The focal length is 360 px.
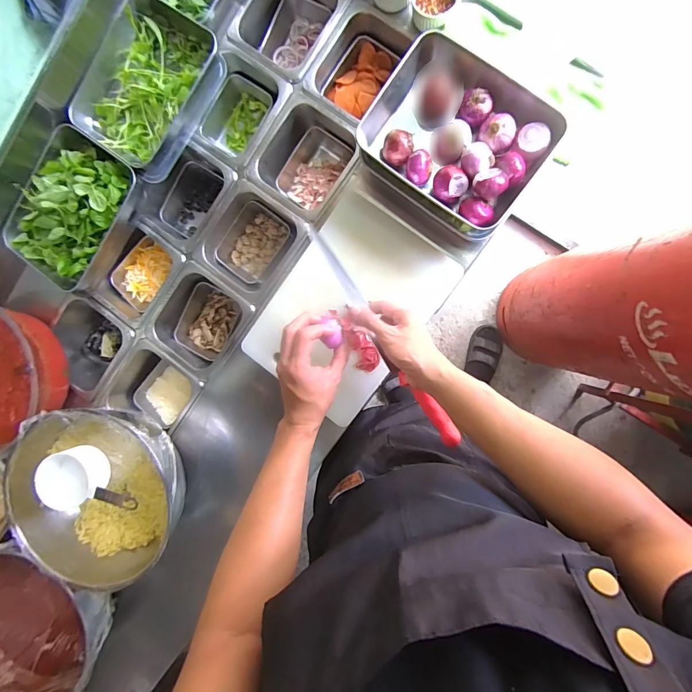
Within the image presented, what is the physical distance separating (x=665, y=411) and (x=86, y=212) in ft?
5.206

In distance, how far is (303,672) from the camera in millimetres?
230

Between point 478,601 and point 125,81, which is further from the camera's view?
point 125,81

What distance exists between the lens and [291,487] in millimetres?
457

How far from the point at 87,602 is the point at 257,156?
2.841 feet

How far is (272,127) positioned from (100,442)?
0.629 m

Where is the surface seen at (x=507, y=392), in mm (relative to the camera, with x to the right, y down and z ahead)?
(613, 175, 1377)

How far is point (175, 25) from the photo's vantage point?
636mm

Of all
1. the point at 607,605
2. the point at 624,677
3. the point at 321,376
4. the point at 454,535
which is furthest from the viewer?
the point at 321,376

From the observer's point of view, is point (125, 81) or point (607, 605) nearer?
point (607, 605)

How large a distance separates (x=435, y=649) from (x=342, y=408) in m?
0.437

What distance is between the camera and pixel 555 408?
4.468ft

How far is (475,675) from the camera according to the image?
0.636 feet

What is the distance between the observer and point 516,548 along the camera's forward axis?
301 millimetres

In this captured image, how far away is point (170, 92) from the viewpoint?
632 millimetres

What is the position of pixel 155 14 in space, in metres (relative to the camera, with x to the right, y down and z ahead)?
(-0.335, -0.585, 0.639)

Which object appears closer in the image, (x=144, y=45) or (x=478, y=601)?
(x=478, y=601)

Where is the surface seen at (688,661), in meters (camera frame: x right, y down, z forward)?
(0.184, 0.170, 0.195)

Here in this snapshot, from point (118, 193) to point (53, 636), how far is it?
808mm

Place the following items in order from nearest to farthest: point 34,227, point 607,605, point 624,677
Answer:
1. point 624,677
2. point 607,605
3. point 34,227

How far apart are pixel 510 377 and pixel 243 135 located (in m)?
1.190

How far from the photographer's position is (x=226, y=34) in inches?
24.97

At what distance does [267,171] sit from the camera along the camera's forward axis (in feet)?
2.214
